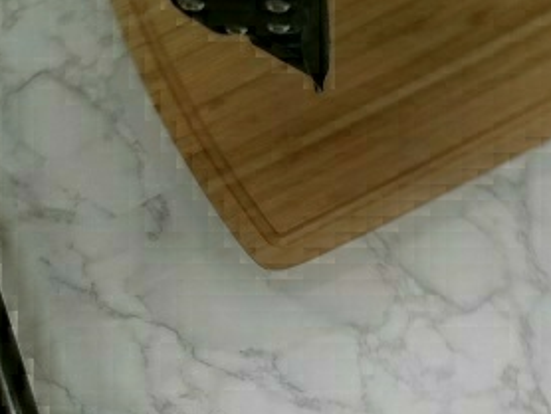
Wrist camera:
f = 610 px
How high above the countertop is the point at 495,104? 2 cm
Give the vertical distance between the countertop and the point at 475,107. 2 cm
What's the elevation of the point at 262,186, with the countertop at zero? 2 cm
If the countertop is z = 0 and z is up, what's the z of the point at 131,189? 0 cm
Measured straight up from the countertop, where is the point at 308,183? 2 cm
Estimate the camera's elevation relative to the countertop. 43 cm
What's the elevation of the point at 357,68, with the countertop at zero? 2 cm
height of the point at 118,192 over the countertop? 0 cm
